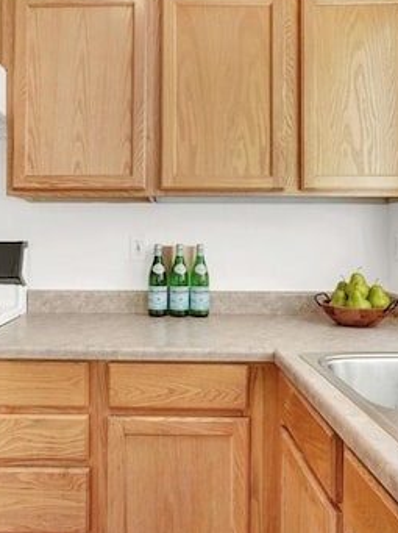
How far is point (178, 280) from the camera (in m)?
2.223
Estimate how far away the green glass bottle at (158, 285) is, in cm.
222.7
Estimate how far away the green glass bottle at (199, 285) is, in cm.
223.0
